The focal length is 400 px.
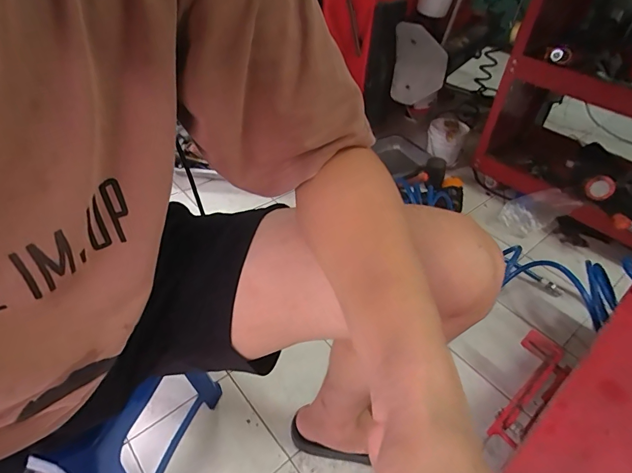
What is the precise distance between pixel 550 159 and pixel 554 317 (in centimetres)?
54.2

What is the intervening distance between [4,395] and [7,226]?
0.123 m

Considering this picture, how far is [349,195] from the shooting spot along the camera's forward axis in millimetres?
293

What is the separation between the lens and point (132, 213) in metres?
0.289

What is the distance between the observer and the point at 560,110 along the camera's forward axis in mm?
1423

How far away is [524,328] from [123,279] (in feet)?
2.893

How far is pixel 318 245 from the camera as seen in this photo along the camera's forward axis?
0.319 m

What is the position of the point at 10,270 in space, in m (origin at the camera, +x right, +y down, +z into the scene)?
(-0.181, 0.020, 0.235)

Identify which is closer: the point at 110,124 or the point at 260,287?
the point at 110,124

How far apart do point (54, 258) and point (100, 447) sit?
1.116 ft

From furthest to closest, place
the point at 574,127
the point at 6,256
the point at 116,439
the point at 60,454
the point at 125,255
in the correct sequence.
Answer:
the point at 574,127 > the point at 116,439 > the point at 60,454 > the point at 125,255 > the point at 6,256

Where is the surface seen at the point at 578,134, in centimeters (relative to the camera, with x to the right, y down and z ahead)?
(102.9, -40.2, 156.4)

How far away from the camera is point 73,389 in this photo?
0.317m

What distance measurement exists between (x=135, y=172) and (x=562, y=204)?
113.2cm

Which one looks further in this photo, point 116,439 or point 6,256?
point 116,439

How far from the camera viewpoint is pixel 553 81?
0.904 m

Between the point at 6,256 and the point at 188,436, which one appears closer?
the point at 6,256

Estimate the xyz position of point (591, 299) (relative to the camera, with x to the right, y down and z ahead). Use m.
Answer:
(0.569, 0.130, 0.822)

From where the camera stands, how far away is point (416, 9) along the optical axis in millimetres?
1244

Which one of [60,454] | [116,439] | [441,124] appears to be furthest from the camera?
[441,124]

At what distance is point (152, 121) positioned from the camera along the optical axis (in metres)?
0.259

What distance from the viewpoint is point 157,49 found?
8.99 inches

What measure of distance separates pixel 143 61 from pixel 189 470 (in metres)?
0.668
